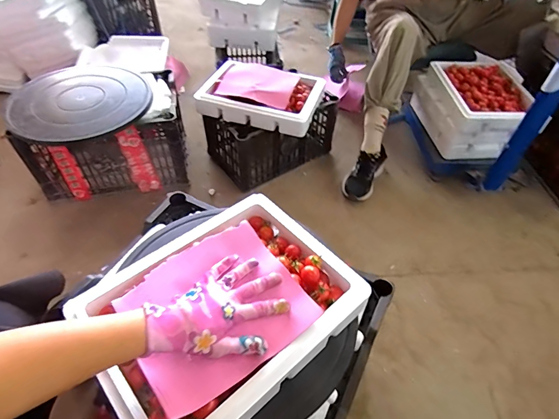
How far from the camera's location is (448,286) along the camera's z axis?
96.6 cm

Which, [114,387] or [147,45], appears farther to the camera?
[147,45]

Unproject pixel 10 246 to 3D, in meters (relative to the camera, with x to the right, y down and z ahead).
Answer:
(-0.806, 0.109, 1.070)

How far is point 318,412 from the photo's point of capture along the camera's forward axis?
1.565 feet

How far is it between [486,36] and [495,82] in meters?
0.432

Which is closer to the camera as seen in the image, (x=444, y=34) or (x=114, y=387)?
(x=114, y=387)

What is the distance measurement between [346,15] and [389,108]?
0.580 metres

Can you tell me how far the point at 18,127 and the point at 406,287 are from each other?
1129 mm

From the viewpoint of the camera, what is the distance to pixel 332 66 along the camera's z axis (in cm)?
154.5

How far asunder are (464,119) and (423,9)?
2.050 feet

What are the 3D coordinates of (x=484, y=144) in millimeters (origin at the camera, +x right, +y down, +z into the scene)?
(674, -216, 1176)

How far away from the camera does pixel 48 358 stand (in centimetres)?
32.5

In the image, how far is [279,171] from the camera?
126.9 centimetres

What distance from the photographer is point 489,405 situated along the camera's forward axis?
784 millimetres

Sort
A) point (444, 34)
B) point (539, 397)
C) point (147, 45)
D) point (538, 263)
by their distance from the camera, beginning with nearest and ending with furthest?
point (539, 397) → point (538, 263) → point (444, 34) → point (147, 45)

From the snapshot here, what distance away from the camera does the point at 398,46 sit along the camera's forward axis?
1.160 meters

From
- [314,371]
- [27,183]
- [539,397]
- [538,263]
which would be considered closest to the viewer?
[314,371]

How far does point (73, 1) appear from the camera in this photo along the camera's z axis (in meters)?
1.670

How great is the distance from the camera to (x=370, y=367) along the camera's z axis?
0.827 metres

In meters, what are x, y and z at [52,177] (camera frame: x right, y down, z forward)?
(-0.709, -0.099, 1.117)

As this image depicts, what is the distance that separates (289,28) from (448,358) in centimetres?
208.5

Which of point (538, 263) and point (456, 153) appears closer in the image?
point (538, 263)

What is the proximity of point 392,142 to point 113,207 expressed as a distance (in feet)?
3.421
